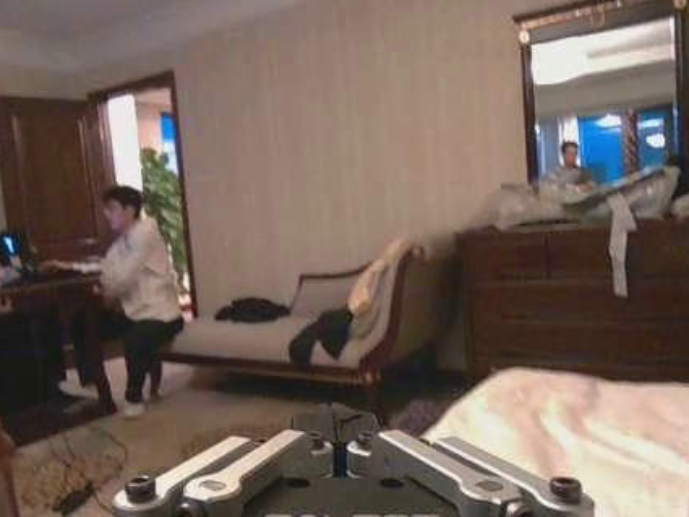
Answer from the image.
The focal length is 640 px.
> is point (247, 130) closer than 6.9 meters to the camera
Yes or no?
Yes.
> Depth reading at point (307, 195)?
3.94 meters.
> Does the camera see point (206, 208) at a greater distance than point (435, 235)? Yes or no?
Yes.
